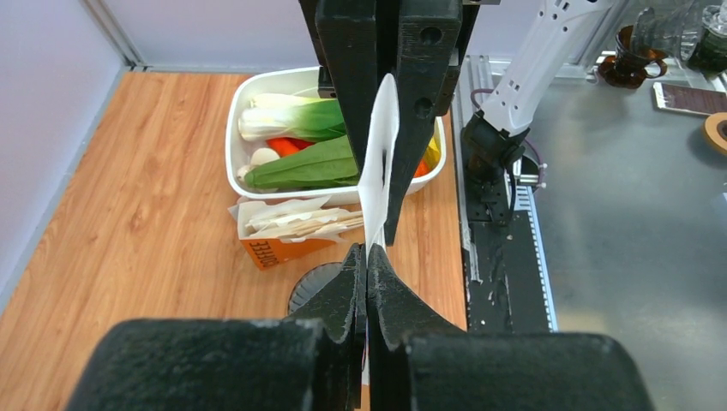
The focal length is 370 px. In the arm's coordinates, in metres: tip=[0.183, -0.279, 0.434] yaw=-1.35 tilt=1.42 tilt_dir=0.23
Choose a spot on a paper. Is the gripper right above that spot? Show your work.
Paper: at (380, 160)
Where the gripper would land: (382, 373)
Offset right in the picture ≈ 0.006 m
Offset up in the picture ≈ 0.038 m
Picture right, in the arm's axes = (cos(yaw), sin(yaw)) = (cos(-1.35), sin(-1.35)) = (0.219, -0.976)
Picture up, in the arm's axes = (-sin(yaw), cos(yaw)) = (0.976, 0.219)
Move = offset right × picture right + offset up × picture up = 0.006 × (0.219, -0.976) + 0.038 × (0.976, 0.219) = (0.038, 0.002) m
New position = tip + move = (0.183, -0.279) + (0.038, 0.002) = (0.221, -0.277) m
Distance to move = √(0.038² + 0.002²) = 0.038 m
Lined up (within 0.02 m)? 0.038 ≥ 0.02, so no
